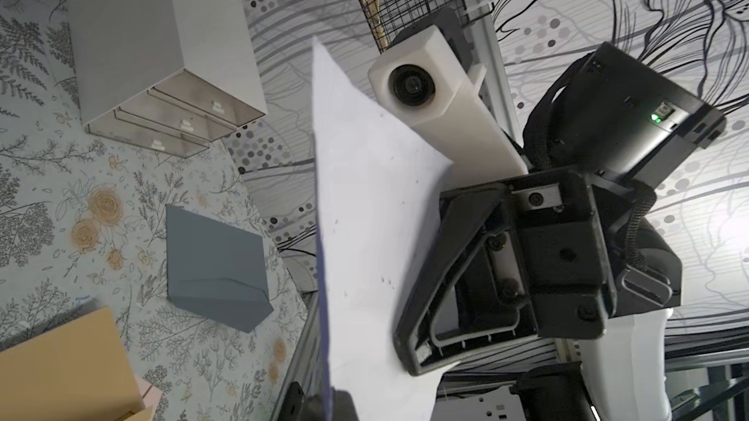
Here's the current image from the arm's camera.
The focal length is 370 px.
How wide is the grey envelope at (x=218, y=275) from the gripper's point of view? -> 5.7 inches
Tell me the distance from the viewpoint to the grey envelope at (x=218, y=275). -> 20.9 inches
